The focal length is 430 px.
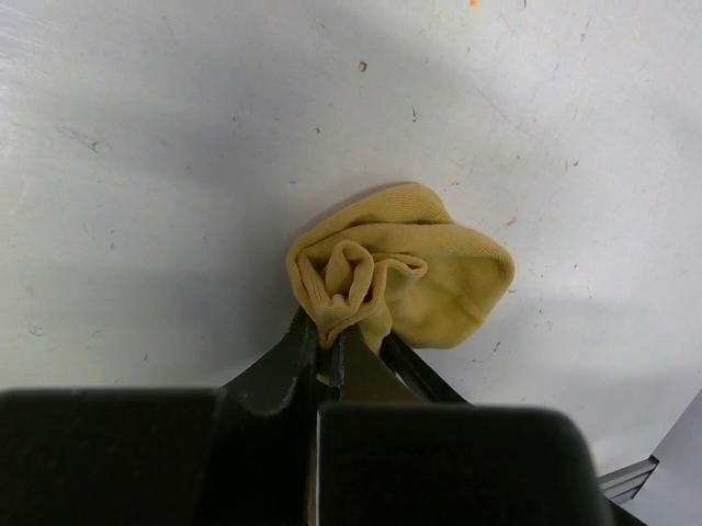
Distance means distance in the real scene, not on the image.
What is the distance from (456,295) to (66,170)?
0.134 metres

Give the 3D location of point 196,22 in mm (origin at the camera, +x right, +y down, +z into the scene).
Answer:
(-37, -59, 102)

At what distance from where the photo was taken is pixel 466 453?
0.031 meters

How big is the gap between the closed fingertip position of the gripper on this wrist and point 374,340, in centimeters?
1.8

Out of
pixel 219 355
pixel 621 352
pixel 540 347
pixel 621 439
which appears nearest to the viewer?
pixel 219 355

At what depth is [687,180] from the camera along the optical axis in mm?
255

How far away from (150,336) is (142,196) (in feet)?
0.152

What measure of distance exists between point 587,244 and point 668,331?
20.4 centimetres

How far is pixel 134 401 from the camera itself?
0.110ft

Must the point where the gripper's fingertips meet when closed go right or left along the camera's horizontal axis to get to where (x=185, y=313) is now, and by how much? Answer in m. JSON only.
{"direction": "left", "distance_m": 0.046}

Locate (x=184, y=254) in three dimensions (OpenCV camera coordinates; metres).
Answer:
(-0.049, -0.003, 0.128)

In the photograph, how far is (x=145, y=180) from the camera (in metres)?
0.113

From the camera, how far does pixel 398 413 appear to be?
0.033m

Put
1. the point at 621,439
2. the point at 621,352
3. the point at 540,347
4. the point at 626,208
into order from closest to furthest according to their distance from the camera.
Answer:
the point at 626,208 → the point at 540,347 → the point at 621,352 → the point at 621,439

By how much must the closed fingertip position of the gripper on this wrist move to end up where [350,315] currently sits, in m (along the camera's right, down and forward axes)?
(0.006, -0.003, -0.020)

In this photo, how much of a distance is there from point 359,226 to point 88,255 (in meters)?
0.080

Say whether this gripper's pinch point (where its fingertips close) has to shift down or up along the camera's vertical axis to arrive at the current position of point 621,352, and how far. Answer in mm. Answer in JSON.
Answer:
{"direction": "down", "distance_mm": 50}

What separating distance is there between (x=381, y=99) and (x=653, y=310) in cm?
30.5

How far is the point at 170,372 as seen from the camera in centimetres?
14.4

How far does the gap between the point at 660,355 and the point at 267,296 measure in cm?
39.5

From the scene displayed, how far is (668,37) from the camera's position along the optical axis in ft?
0.612

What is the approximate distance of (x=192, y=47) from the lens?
0.104 m

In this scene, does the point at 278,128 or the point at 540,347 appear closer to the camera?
the point at 278,128

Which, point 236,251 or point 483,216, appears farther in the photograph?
point 483,216

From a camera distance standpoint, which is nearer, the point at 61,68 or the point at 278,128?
the point at 61,68

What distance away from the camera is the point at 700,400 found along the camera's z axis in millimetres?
542

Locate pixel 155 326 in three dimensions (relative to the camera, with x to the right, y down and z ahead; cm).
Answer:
(-6.1, 1.9, 13.4)
